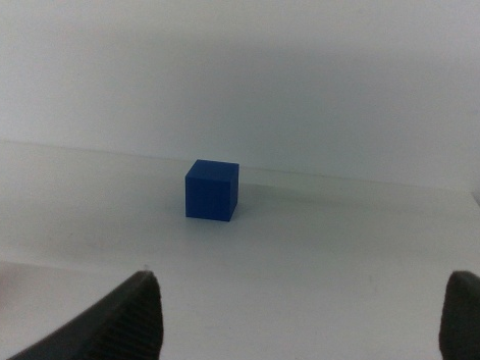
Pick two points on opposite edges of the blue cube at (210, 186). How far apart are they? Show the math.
Actual size ≈ 6.7 cm
Edges: (207, 218), (214, 162)
Size in the image = √((214 − 207)² + (218 − 162)²) = 56 px
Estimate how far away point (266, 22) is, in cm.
58.3
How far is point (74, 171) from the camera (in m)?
0.611
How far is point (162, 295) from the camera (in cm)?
39.5
